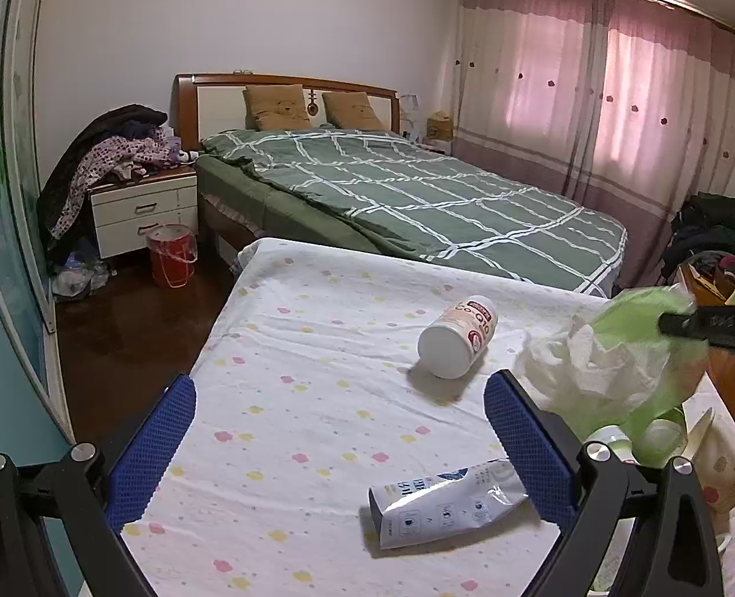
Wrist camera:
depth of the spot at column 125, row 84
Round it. 138 centimetres
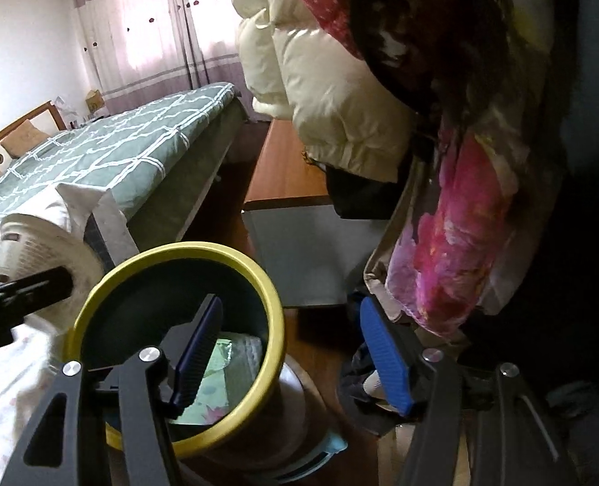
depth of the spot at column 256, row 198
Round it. 59 centimetres
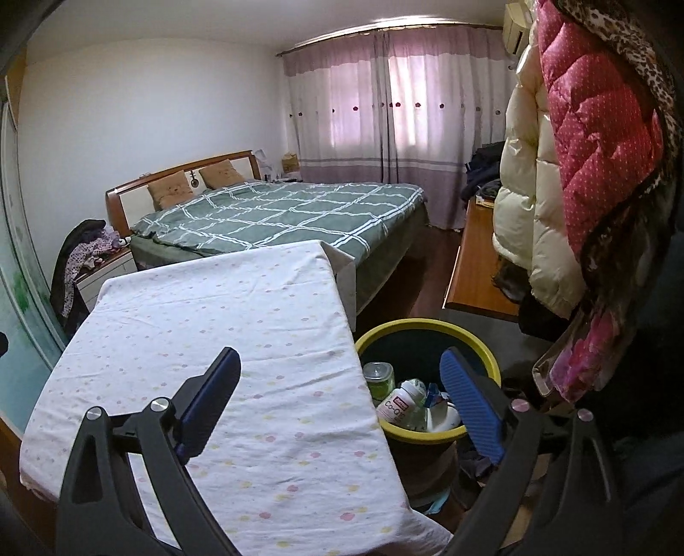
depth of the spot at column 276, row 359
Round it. 33 centimetres
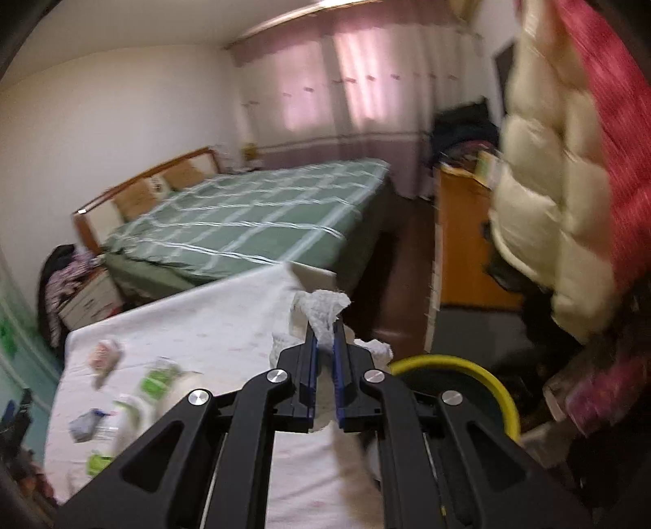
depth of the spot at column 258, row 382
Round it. 7 centimetres
